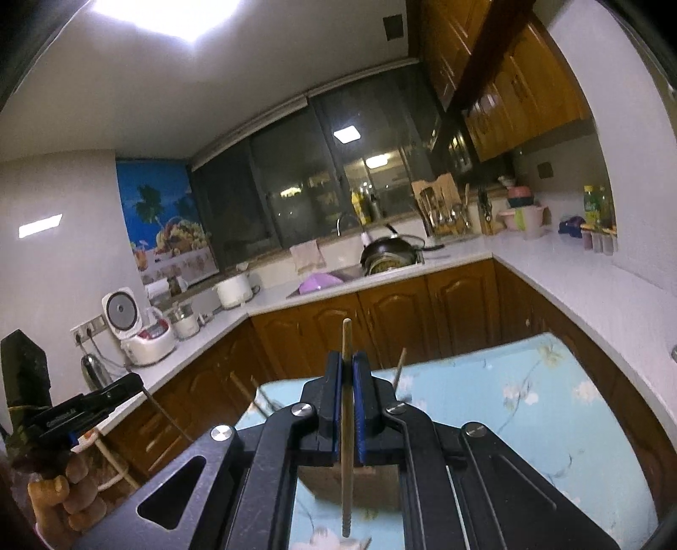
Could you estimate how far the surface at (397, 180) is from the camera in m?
Roughly 1.74 metres.
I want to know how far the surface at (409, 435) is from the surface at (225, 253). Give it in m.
The distance is about 2.48 metres.
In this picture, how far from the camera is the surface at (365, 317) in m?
I'd estimate 1.36 metres.
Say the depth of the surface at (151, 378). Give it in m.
The depth is 0.87 metres.
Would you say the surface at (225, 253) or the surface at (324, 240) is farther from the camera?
The surface at (225, 253), I'd say.
